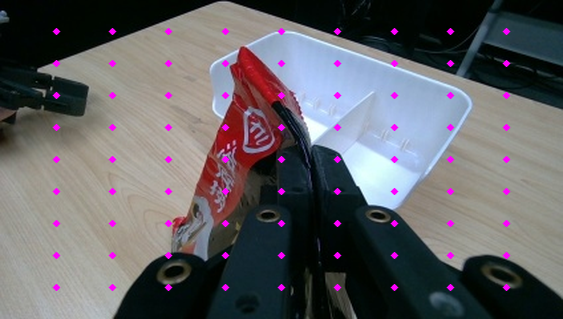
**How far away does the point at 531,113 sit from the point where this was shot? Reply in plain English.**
From where the picture was taken, the point at 531,113 is about 39.0 centimeters away.

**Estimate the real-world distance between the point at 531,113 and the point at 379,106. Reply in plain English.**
In the real scene, the point at 531,113 and the point at 379,106 are separated by 23.8 centimeters, point to point.

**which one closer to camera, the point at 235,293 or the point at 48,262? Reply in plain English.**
Measured from the camera, the closer of the point at 235,293 and the point at 48,262 is the point at 235,293.

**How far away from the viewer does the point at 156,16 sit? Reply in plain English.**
The distance between the lens and the point at 156,16 is 118.4 centimeters.

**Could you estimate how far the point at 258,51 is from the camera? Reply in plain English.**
From the lens, the point at 258,51 is about 35.0 centimeters away.

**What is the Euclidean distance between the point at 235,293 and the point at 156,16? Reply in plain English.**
Taking depth into account, the point at 235,293 and the point at 156,16 are 138.6 centimeters apart.

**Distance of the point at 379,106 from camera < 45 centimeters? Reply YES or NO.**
YES

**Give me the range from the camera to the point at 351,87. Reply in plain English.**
From the viewpoint of this photo, the point at 351,87 is 34.2 centimeters away.

